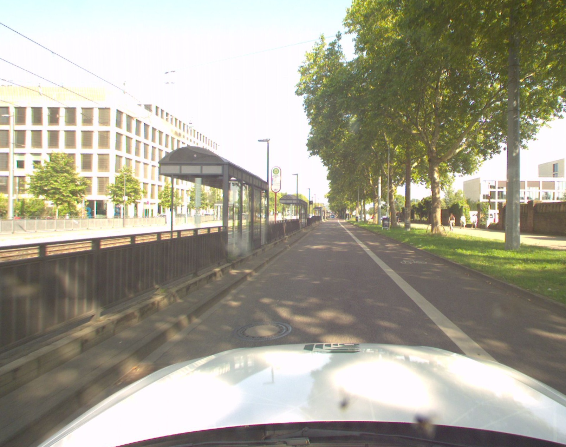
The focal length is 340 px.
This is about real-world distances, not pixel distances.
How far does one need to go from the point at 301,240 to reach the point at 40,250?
1269 cm

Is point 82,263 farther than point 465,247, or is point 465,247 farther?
point 465,247

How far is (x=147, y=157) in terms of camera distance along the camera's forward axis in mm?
69834

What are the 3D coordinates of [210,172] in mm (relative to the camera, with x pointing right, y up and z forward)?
(-1816, 1314, 9155)

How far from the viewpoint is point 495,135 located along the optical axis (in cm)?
2644

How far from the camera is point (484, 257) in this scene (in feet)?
33.4

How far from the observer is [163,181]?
7549 cm

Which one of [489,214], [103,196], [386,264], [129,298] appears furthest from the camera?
[103,196]

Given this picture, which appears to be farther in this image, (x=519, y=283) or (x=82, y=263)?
(x=82, y=263)

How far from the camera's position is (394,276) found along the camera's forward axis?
25.9ft

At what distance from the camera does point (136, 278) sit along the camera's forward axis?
506 centimetres

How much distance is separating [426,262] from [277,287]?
5397mm

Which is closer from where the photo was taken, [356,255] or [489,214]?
[356,255]

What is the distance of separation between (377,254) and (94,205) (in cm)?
5804

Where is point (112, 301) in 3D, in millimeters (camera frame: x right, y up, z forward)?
(-2073, -956, 4588)

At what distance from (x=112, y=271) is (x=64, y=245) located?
50.2 ft

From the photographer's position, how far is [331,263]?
35.3ft

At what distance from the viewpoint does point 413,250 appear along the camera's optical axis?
13.6m

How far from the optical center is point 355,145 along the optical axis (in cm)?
3688

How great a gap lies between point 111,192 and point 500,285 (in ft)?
175

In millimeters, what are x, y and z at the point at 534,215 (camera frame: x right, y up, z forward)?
(19204, 552, 23663)

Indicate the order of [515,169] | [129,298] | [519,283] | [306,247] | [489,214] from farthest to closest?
[489,214] > [306,247] > [515,169] > [519,283] > [129,298]

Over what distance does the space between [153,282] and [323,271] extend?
16.0ft
